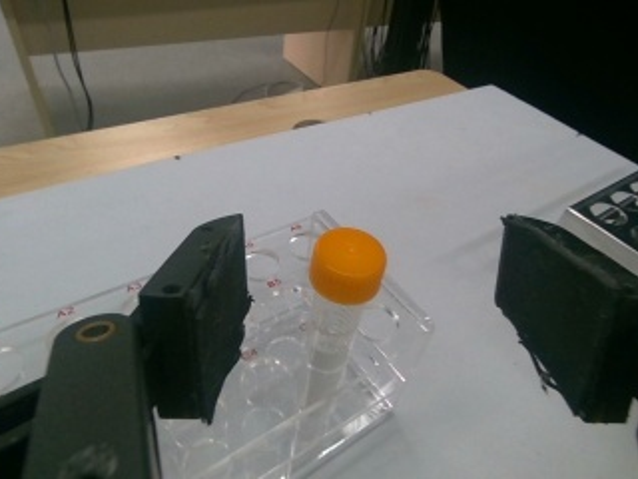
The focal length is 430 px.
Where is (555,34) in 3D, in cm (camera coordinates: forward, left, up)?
(103.5, -57.6, 49.9)

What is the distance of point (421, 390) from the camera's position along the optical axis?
0.225 meters

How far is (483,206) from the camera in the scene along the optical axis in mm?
347

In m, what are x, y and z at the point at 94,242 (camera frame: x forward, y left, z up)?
(0.277, 0.142, -0.002)

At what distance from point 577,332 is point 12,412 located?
0.091 metres

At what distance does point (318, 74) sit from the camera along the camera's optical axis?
81.86 inches

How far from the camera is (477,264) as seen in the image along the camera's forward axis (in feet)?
0.978

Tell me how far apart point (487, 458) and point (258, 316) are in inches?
5.26

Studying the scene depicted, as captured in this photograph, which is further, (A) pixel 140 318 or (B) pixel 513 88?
(B) pixel 513 88

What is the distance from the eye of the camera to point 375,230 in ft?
1.025

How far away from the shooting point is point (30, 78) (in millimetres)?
1299

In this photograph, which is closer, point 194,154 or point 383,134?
point 194,154

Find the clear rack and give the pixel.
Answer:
(8, 364)

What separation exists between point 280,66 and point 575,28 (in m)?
1.497

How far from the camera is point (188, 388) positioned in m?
0.075

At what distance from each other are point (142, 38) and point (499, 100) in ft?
4.018

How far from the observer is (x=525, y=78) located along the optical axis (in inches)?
45.16
